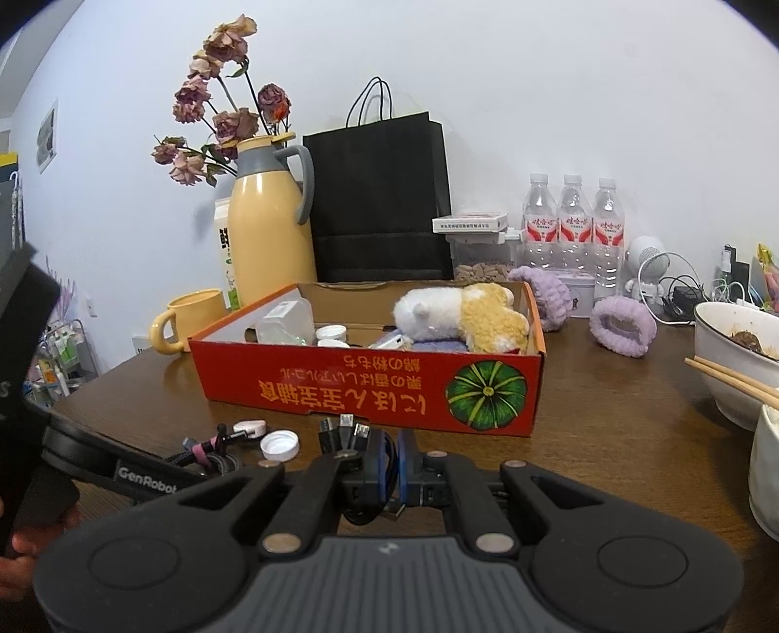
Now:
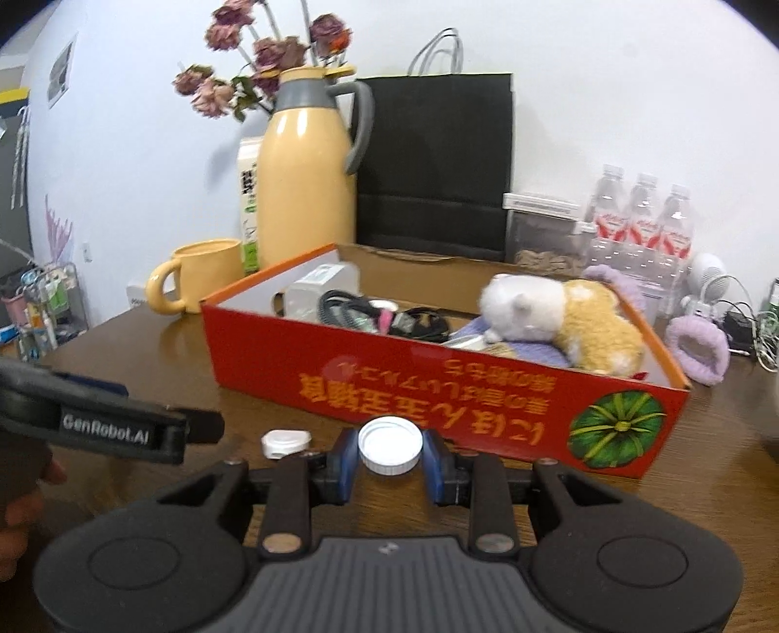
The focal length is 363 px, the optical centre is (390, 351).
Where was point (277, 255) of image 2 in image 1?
[251, 298]
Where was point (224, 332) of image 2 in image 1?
[207, 360]
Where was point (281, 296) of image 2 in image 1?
[253, 331]
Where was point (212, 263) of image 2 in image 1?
[200, 310]
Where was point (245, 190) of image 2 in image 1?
[224, 245]
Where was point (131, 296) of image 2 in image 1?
[137, 346]
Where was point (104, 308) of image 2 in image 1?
[112, 357]
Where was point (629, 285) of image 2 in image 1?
[547, 280]
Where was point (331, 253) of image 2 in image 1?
[293, 291]
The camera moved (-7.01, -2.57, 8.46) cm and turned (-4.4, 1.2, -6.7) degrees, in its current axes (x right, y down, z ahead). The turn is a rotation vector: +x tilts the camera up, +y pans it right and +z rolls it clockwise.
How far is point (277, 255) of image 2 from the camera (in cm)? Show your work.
In image 1: (251, 298)
Lens distortion: too large to triangulate
Depth ≈ 44.7 cm
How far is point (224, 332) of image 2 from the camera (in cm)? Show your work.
In image 1: (207, 360)
Lens distortion: too large to triangulate
Depth ≈ 23.9 cm
